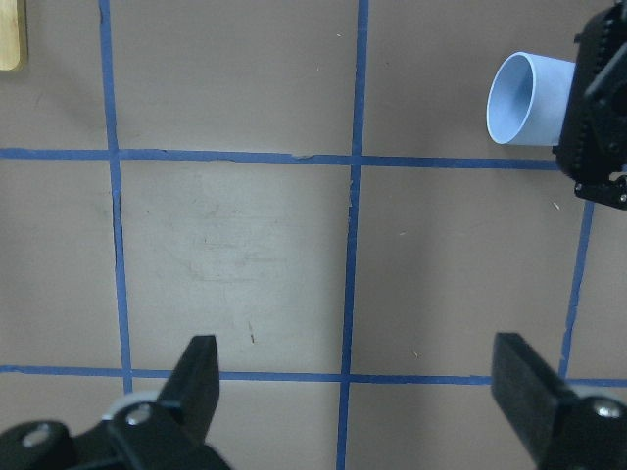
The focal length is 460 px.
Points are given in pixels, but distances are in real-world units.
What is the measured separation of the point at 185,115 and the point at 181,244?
13.0 centimetres

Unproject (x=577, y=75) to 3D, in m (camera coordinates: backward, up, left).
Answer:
(-0.280, 0.097, -0.157)

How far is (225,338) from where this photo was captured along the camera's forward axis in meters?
0.496

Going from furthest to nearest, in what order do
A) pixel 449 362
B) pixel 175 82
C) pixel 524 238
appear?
pixel 449 362 → pixel 524 238 → pixel 175 82

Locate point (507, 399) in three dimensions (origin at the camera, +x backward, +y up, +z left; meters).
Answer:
(-0.132, -0.048, -0.054)

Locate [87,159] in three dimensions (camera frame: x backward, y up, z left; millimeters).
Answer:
(-453, 74, 232)

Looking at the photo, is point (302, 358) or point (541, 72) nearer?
point (541, 72)

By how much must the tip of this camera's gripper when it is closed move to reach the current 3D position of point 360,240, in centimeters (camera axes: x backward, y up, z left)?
(-31.4, 3.1, -2.8)

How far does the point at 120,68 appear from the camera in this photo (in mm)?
435

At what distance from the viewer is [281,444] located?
524 mm

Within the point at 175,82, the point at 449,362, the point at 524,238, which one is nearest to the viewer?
the point at 175,82

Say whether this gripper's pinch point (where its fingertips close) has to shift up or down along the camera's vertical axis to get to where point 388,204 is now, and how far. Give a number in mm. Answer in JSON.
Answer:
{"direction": "up", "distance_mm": 68}

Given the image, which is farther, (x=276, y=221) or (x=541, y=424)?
(x=276, y=221)

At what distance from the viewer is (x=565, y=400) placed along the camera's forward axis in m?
0.107

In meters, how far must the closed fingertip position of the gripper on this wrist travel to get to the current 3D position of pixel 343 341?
0.347

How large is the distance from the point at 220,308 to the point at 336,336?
127 mm

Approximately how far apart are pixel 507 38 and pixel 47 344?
56.6cm

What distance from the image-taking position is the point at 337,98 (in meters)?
0.442

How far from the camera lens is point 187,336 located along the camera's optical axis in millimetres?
495

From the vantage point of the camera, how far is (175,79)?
1.436 ft

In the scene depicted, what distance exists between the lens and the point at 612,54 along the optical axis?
0.255 metres

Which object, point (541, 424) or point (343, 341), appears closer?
point (541, 424)

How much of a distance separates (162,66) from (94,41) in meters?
0.066

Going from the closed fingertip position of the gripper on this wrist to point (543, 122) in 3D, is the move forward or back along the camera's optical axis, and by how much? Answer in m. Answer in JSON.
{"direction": "forward", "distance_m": 0.213}

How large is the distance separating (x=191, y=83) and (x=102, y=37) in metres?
0.091

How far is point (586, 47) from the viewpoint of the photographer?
0.276m

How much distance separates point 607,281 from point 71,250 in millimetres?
563
